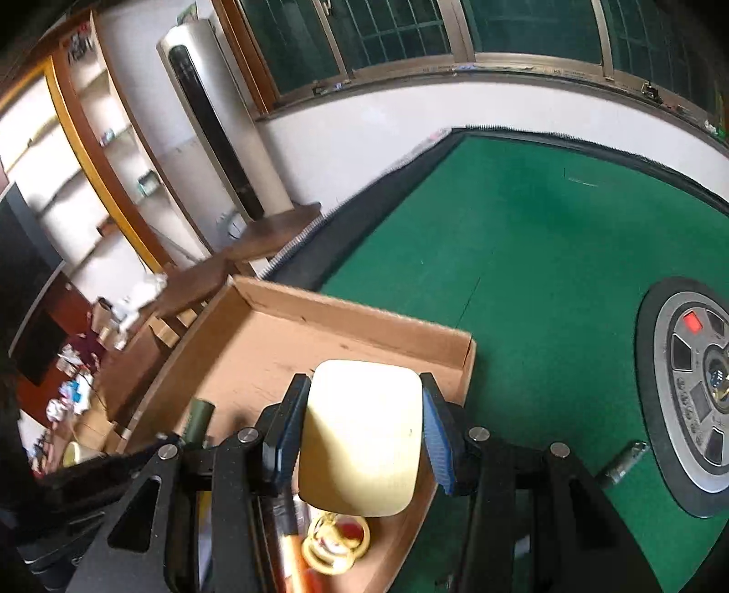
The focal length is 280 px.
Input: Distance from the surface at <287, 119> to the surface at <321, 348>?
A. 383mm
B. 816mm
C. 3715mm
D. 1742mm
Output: D
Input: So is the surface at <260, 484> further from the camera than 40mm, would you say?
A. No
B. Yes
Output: B
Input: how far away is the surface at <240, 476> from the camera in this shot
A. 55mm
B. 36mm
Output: A
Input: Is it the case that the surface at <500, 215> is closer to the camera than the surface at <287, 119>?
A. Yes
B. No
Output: A
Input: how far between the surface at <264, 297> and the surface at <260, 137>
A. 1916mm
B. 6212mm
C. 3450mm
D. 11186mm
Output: A
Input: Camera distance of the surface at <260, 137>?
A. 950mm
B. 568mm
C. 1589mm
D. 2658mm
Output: C
